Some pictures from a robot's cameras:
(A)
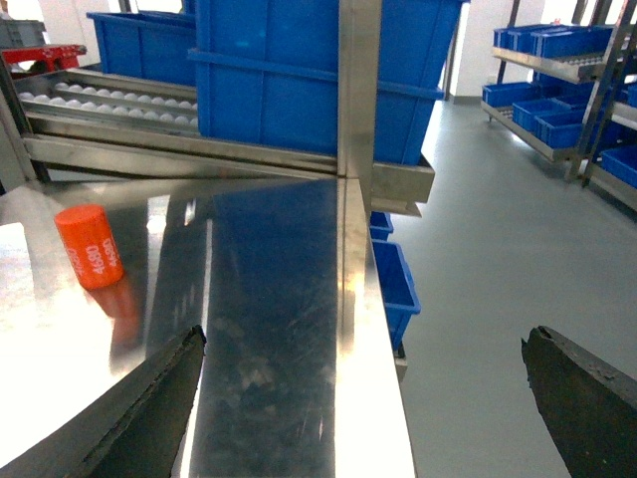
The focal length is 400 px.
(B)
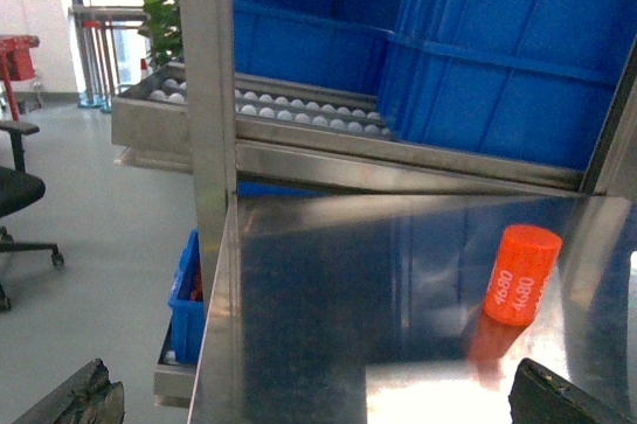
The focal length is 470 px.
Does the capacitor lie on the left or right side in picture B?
Right
